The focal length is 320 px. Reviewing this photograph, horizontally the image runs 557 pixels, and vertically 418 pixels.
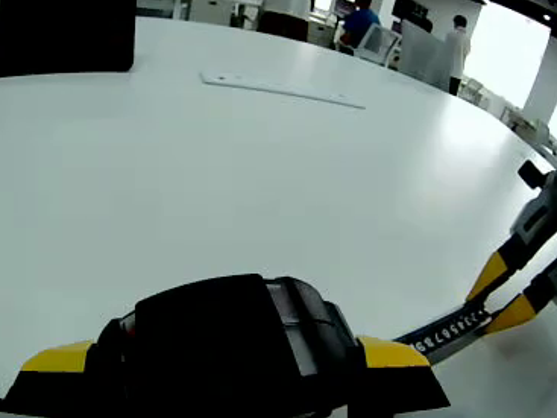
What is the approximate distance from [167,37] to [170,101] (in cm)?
33.9

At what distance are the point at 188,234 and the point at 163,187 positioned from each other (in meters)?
0.049

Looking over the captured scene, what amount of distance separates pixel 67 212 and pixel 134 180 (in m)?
0.058

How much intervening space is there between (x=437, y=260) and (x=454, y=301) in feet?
0.143

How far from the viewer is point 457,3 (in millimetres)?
5053

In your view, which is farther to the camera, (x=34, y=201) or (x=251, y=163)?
(x=251, y=163)

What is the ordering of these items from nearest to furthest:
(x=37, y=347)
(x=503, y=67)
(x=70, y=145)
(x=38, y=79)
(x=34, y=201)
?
(x=37, y=347), (x=34, y=201), (x=70, y=145), (x=38, y=79), (x=503, y=67)

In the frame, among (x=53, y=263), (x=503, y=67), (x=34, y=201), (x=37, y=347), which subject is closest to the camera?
(x=37, y=347)

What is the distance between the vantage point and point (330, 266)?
0.705ft

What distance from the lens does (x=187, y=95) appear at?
0.358 m

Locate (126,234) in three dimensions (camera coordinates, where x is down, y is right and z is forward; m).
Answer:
(0.017, -0.093, 0.183)

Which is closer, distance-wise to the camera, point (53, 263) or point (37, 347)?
point (37, 347)

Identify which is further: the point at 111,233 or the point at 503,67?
the point at 503,67

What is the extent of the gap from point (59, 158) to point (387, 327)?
26.9cm

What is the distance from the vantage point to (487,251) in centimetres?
29.1

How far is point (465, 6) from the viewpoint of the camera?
16.134ft

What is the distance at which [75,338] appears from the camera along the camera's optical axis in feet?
0.409

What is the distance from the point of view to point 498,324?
196 millimetres

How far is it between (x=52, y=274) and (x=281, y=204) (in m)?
0.170

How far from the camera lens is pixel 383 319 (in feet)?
0.630

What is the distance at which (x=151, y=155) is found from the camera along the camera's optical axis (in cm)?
24.9

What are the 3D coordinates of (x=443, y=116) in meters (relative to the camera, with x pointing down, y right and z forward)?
(-0.216, 0.412, 0.695)

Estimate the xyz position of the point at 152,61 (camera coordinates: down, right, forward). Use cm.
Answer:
(-22.4, -18.8, 42.7)
